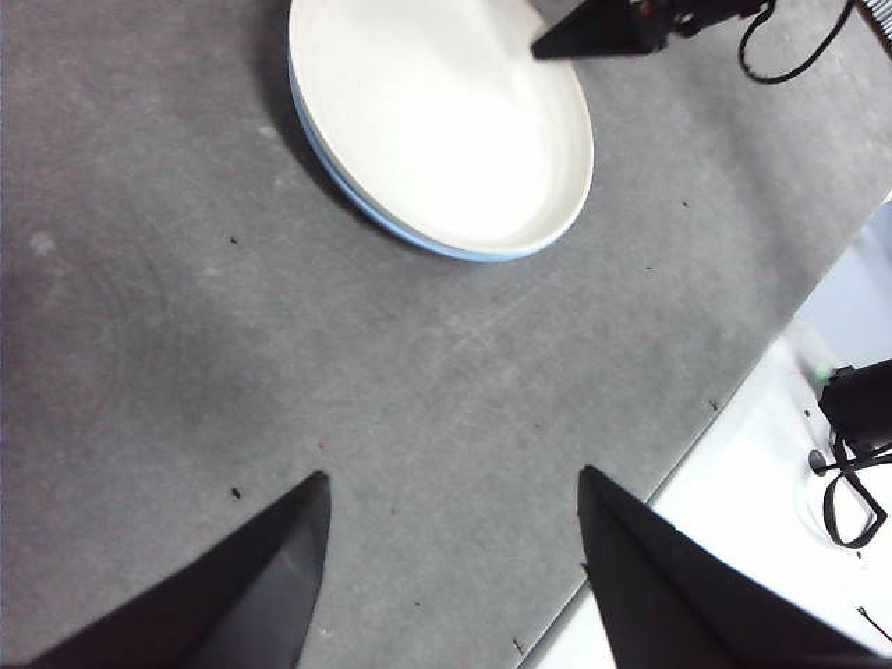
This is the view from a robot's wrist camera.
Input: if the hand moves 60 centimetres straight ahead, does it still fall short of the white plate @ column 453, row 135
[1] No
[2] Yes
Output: [1]
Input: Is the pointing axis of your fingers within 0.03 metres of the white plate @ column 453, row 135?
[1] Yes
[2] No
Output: [2]
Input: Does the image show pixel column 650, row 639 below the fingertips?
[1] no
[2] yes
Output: [2]
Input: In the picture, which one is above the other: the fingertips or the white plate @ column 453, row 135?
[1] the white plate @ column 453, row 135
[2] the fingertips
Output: [1]
